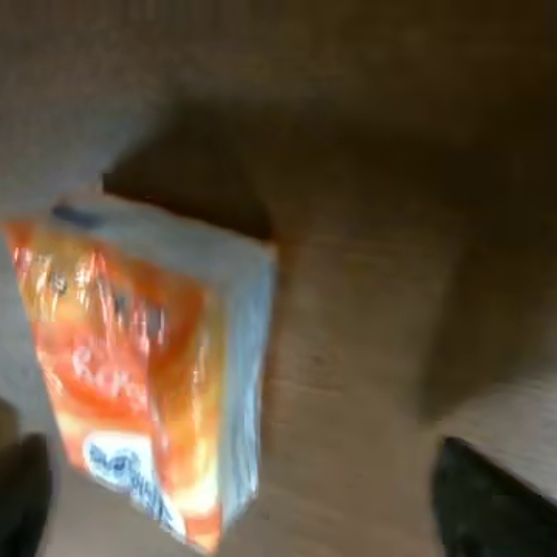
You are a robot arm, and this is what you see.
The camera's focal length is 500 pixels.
In the gripper frame, the snack packet @ x=146, y=285's up/down displacement from the approach line is 4 centimeters up.
The snack packet @ x=146, y=285 is at a depth of 8 centimeters.
The snack packet @ x=146, y=285 lies to the gripper's left.
